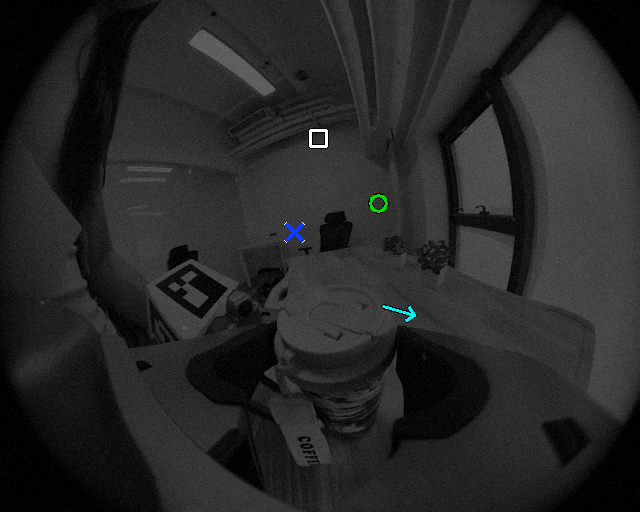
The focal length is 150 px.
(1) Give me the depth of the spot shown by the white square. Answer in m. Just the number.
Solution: 2.45
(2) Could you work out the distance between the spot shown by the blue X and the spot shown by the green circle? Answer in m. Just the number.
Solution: 1.70
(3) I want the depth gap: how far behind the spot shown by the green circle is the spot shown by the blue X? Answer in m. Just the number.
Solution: 0.56
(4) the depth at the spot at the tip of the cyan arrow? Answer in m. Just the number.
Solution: 0.33
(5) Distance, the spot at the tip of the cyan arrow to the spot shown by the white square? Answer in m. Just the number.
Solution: 3.18
